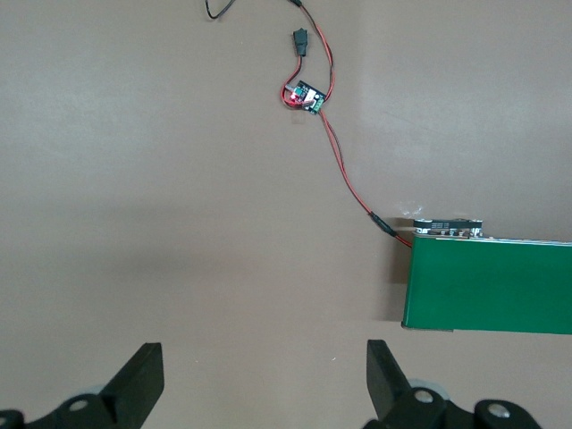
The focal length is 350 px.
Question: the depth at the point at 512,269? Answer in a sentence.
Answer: I'd estimate 21 in.

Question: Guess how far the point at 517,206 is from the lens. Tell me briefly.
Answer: Maybe 23 in.

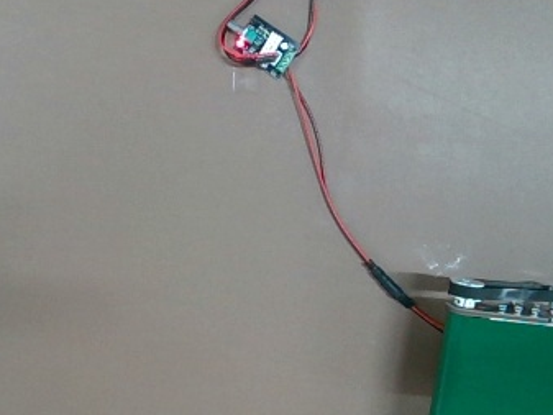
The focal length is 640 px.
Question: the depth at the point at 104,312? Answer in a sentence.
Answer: I'd estimate 23 in.

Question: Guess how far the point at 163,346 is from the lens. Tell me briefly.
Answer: Maybe 23 in.

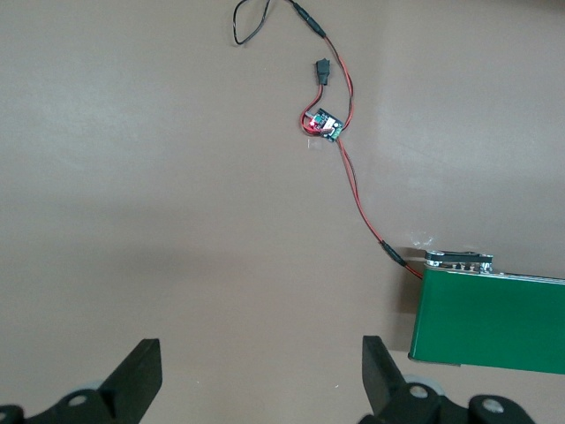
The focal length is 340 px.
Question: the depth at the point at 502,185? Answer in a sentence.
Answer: I'd estimate 23 in.

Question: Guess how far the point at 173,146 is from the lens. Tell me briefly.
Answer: Maybe 22 in.

